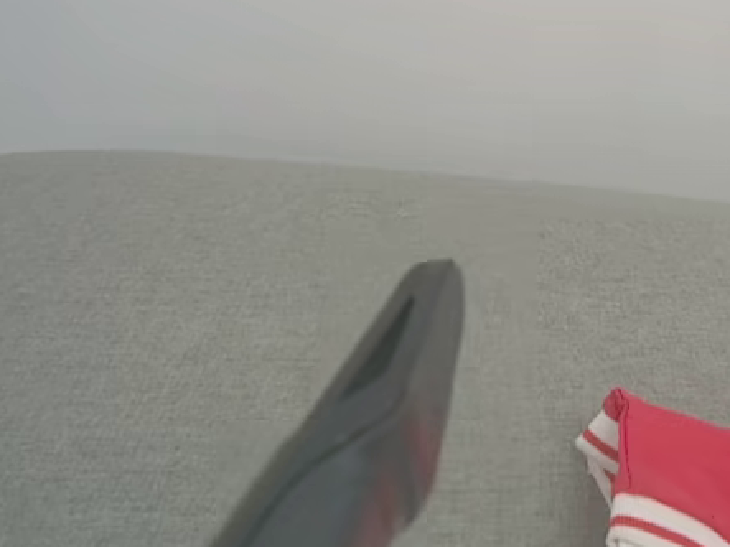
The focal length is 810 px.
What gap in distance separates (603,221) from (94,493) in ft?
0.882

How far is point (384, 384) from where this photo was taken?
0.303 ft

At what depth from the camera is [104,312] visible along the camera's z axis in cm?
40.7

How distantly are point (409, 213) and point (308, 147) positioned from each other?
0.896 ft

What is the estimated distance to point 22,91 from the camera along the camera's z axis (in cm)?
72.8

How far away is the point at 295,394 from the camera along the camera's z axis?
353mm

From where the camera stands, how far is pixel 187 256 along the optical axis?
44.0 centimetres

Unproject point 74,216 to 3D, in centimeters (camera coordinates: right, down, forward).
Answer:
(-14.2, -3.2, 47.9)

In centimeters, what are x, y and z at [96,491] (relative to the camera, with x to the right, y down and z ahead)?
(-8.6, 7.2, 32.7)

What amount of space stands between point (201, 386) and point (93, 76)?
0.426m

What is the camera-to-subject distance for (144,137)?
73.7 cm

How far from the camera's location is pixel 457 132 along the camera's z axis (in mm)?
688

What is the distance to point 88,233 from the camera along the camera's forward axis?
464 mm

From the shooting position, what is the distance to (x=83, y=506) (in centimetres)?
32.3

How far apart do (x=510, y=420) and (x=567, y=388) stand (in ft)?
0.098

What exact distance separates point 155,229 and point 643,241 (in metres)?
0.250

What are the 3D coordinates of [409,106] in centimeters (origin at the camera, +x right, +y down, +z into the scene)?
(3.3, -13.6, 68.1)

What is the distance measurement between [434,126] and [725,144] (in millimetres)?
253

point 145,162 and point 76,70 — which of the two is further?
point 76,70
